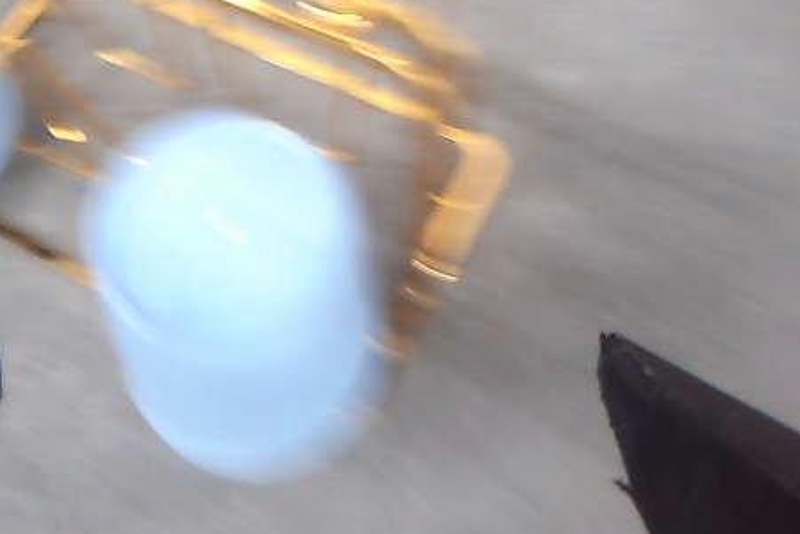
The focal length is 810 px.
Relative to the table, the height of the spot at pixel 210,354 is 0.139 metres.
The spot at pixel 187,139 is 0.146 metres above the table.
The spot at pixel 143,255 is 0.150 metres above the table.
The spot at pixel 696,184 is 0.000 metres above the table.
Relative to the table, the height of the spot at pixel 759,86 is 0.000 metres.
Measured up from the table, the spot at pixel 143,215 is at 0.150 metres.
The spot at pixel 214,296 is 0.149 metres above the table.
